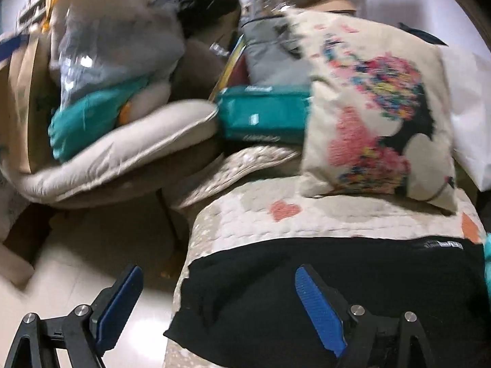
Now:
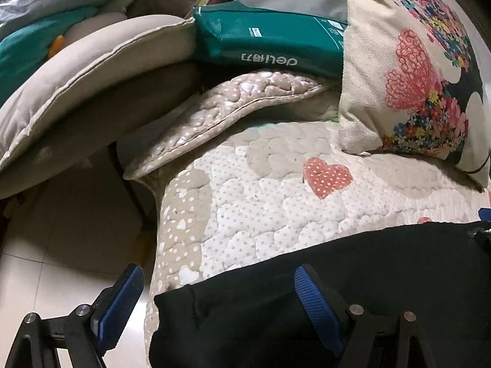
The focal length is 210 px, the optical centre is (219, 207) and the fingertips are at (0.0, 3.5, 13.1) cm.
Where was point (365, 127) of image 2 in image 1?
[317, 180]
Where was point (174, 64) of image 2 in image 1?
[204, 141]
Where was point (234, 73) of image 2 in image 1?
[240, 146]
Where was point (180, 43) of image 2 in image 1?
[209, 128]
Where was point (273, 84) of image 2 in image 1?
[263, 155]
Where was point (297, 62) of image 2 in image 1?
[280, 138]
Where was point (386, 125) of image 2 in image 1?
[332, 176]
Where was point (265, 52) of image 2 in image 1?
[260, 133]
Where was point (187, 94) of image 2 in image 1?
[211, 160]
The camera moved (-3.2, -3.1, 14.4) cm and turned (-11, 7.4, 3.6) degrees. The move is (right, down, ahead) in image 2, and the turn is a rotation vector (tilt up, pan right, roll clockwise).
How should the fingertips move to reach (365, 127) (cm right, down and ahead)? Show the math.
In image 1: (317, 180)
Lens distortion: too large to triangulate
Depth by eye ~ 15.3 cm
Right of the camera ~ 13.9 cm
Down from the camera ~ -7.6 cm
Offset = (right, down, depth) - fingertips = (13.9, -7.6, 15.3) - (0.0, 3.5, 13.1) = (13.9, -11.1, 2.2) cm
Would closing now pinch that exact spot? no
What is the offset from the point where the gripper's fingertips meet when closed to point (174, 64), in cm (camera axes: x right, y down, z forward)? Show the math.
In image 1: (204, 141)
Lens distortion: too large to triangulate
Depth by eye ~ 16.6 cm
Right of the camera ~ -4.4 cm
Down from the camera ~ -14.0 cm
Offset = (right, down, depth) - fingertips = (-4.4, -14.0, 16.6) - (0.0, 3.5, 13.1) = (-4.4, -17.5, 3.5) cm
Would closing now pinch that exact spot? no
